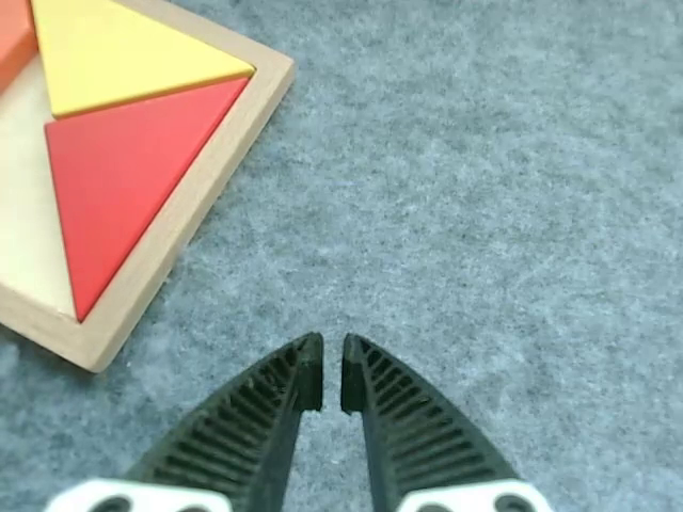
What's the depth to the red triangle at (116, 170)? The distance between the lens and the red triangle at (116, 170) is 15.3 cm.
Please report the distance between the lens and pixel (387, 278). The distance between the camera and pixel (387, 278) comes out to 15.8 cm.
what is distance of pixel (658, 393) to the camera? The z-distance from the camera to pixel (658, 393) is 15.1 cm.
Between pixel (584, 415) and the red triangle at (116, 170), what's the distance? The distance separating pixel (584, 415) and the red triangle at (116, 170) is roughly 16.4 cm.
